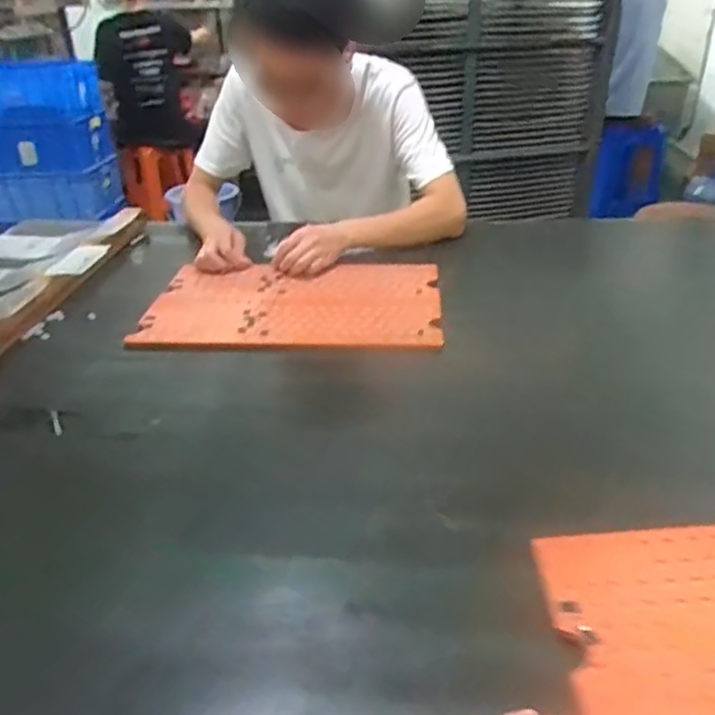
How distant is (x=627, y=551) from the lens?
532 mm

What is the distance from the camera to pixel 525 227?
1.34 metres

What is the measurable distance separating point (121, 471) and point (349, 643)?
32.8cm

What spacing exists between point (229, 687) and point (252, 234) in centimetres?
113.5

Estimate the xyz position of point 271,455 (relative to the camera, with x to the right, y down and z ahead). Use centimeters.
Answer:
(-10.6, 12.0, 79.2)

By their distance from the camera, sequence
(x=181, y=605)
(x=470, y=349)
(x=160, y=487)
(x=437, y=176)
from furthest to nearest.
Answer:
(x=437, y=176), (x=470, y=349), (x=160, y=487), (x=181, y=605)

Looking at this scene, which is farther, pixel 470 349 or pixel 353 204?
pixel 353 204

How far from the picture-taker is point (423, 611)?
50.3 centimetres

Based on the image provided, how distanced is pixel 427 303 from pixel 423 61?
1.43 meters

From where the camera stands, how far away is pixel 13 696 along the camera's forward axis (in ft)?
1.53

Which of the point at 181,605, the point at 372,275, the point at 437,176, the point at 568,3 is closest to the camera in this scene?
the point at 181,605

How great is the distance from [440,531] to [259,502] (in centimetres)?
28.2

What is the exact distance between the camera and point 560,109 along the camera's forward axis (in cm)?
244.6

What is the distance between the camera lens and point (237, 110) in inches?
50.98

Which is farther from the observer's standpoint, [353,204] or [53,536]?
[353,204]

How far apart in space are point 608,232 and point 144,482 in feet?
3.73

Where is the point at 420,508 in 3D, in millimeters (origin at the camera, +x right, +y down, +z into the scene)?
(59, 141, 604)

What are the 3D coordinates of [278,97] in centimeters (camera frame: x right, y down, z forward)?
(-14.2, -46.8, 116.2)

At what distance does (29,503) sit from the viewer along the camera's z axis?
0.62 m

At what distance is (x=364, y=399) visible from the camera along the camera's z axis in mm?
843

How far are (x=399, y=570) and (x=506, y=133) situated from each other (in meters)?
2.21

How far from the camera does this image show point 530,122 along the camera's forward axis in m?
2.43

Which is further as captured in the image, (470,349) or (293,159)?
(293,159)
